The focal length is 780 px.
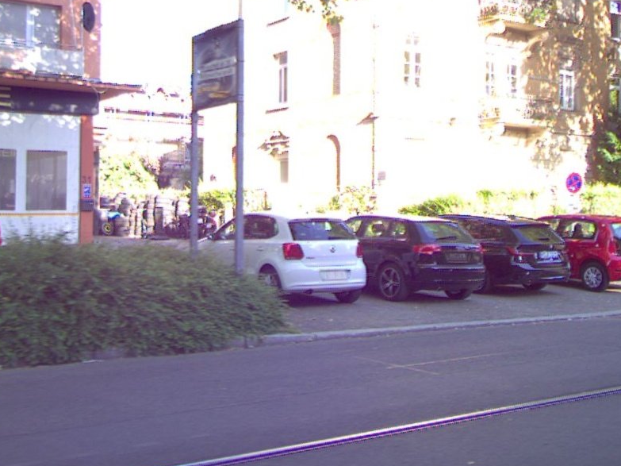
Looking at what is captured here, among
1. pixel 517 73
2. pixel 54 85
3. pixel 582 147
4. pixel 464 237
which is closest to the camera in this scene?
pixel 464 237

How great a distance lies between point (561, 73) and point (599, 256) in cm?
2180

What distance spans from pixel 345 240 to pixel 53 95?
12710 mm

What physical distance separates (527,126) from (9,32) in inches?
836

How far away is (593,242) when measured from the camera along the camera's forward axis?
16.4 m

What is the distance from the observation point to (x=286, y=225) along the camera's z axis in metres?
12.1

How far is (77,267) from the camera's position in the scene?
858cm

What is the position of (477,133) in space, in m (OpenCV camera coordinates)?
(6.50, -3.78, 31.67)

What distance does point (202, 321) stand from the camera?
913 cm

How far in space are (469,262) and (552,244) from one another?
2.60m

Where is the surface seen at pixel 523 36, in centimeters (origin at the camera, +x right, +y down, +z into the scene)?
(871, -784, 3317)

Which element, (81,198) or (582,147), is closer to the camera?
(81,198)

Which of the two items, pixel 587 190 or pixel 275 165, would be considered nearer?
pixel 587 190

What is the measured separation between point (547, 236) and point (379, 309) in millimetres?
5021

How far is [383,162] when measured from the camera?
29.3 m

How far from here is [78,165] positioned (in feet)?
73.1

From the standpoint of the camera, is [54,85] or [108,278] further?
[54,85]

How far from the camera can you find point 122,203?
120 ft

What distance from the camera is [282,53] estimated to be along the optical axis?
3479 centimetres

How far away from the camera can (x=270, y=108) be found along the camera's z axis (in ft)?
113

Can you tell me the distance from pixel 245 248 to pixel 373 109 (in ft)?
56.5

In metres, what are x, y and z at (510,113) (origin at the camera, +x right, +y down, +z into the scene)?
(7.69, -4.51, 31.28)

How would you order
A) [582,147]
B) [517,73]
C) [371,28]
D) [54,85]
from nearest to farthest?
[54,85], [371,28], [517,73], [582,147]
